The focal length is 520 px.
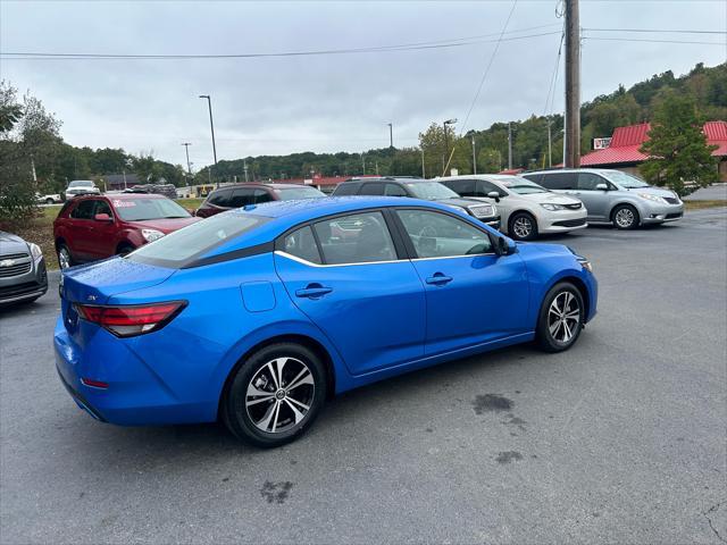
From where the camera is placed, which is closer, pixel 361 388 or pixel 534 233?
pixel 361 388

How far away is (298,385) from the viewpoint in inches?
132

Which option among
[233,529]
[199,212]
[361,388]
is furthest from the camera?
[199,212]

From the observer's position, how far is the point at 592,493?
2742 millimetres

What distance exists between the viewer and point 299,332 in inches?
128

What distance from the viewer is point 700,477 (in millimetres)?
2842

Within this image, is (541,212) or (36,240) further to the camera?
(36,240)

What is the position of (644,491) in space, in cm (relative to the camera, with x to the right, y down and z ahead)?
(148, 115, 274)

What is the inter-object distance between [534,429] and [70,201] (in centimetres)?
1083

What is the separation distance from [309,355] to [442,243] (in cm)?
150

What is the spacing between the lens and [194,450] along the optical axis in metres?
3.37

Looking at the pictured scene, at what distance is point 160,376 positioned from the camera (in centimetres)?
293

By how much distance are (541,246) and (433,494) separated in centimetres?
286

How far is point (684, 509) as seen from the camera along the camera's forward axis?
8.51 feet

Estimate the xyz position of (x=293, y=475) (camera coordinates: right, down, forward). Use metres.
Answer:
(-0.41, 1.18, 3.02)

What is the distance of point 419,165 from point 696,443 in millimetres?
73046

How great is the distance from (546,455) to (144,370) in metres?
2.39

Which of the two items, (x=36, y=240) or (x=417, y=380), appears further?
(x=36, y=240)

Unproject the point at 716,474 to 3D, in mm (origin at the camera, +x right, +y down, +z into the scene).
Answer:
(1946, 1112, 2871)

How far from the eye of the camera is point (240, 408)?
3143 mm

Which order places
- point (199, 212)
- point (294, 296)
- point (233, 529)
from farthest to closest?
1. point (199, 212)
2. point (294, 296)
3. point (233, 529)

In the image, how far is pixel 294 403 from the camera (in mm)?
3359

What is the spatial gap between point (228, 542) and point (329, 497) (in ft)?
1.84
